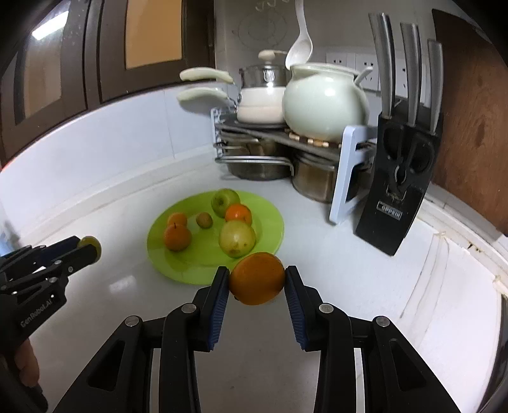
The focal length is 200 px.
- Coming at the green apple near x=223, y=198 from the side opposite the black knife block near x=406, y=151: is that the left or right in the camera image?
- Left
- If you kept only the pixel columns with index below width / 2, would the black knife block near x=406, y=151 still be visible?
- No
- With depth measured from the camera, does `depth(the black knife block near x=406, y=151) < depth(the green apple near x=223, y=198)` hold?
- Yes
- If someone said the black knife block near x=406, y=151 is nearer the camera than the smooth orange fruit near x=258, y=277, would they be right or wrong?
- Wrong
